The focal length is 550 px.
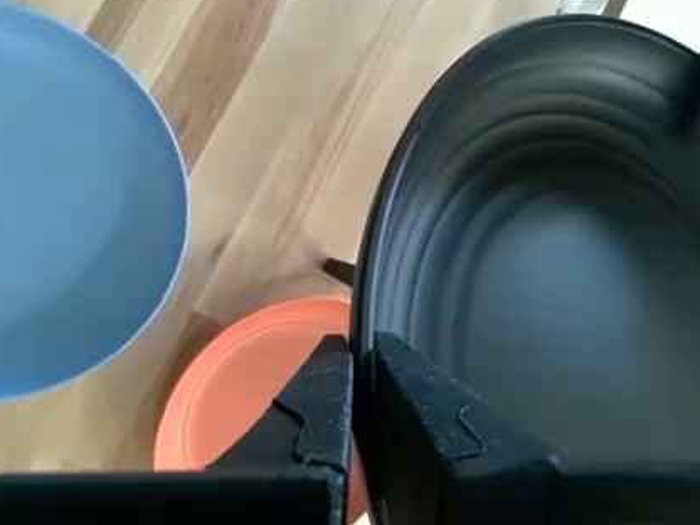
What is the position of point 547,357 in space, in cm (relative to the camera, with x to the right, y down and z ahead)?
(5.7, 2.7, 16.2)

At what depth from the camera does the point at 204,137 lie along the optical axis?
0.33 m

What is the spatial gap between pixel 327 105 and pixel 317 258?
10.6cm

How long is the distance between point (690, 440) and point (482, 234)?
93mm

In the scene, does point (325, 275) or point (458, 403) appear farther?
point (325, 275)

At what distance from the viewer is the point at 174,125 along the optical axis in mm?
322

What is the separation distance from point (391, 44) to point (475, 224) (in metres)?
0.28

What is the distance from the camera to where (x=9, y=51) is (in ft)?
0.89

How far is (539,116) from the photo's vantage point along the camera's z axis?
6.14 inches

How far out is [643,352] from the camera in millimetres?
176

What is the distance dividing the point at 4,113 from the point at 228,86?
0.13 m

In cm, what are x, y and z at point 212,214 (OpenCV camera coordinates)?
(-8.8, -3.1, 34.5)

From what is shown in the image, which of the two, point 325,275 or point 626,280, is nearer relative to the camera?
point 626,280

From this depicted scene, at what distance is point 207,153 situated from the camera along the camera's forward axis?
33.6cm

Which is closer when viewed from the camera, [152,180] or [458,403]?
[458,403]

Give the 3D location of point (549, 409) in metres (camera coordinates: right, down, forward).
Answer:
(0.057, 0.042, 0.160)

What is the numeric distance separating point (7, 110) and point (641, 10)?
20.94 inches

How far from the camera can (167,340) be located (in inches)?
13.53

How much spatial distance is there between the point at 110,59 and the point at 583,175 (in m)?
0.23

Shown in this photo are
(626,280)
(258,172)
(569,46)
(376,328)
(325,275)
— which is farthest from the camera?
(325,275)

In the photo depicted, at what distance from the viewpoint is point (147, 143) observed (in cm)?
30.0

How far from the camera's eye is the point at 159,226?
1.016 ft

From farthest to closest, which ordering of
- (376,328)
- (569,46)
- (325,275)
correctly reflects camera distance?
(325,275) > (569,46) > (376,328)
